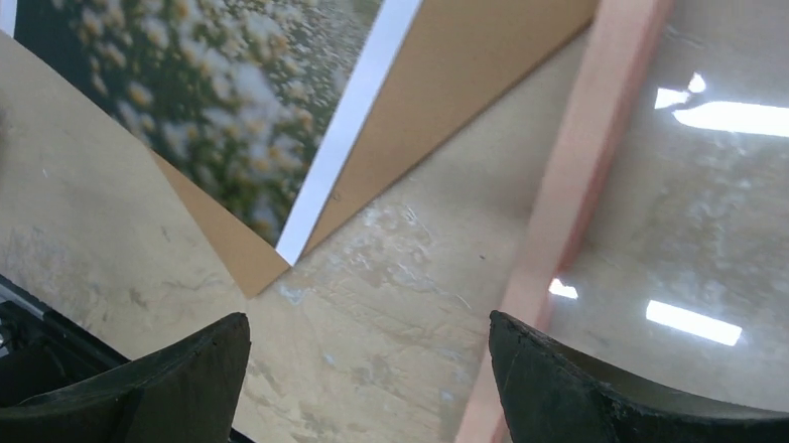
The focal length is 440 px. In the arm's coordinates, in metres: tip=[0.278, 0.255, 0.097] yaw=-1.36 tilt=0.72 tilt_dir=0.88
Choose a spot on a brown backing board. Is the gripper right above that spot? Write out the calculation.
Brown backing board: at (479, 42)
Going straight down, the gripper lands at: (446, 262)
Offset right in the image: about 0.013 m
Offset up in the image: about 0.098 m
Image right, in the arm's axes = (cos(yaw), sin(yaw)) = (cos(-1.36), sin(-1.36)) = (0.209, -0.978)
Image up, in the arm's axes = (-sin(yaw), cos(yaw)) = (0.978, 0.209)
Move = offset right * image right + offset up * image up = 0.013 * (0.209, -0.978) + 0.098 * (0.978, 0.209) = (0.099, 0.008) m
Target = tip + move = (0.278, 0.255) + (0.099, 0.008) = (0.377, 0.263) m
Length of the move = sqrt(0.099^2 + 0.008^2) = 0.099 m
Lined up (within 0.02 m)? 0.099 >= 0.02, so no
